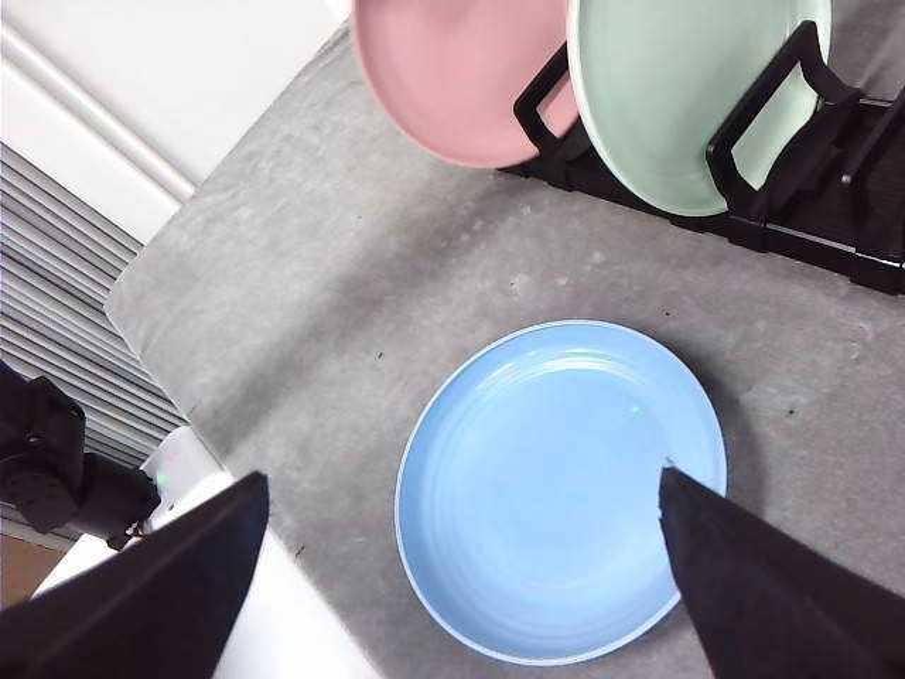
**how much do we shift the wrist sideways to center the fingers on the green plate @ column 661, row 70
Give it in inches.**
Around 4.5 inches to the right.

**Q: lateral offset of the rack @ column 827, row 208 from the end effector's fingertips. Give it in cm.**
Estimate: 21.0 centimetres to the right.

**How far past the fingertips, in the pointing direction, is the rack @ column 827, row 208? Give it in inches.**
I'd say 10.5 inches.

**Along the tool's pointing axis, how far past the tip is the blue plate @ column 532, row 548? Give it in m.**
The blue plate @ column 532, row 548: 0.189 metres.

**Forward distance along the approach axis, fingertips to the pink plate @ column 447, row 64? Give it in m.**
0.430 metres or so.

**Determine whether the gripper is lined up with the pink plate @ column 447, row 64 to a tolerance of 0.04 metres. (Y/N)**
N

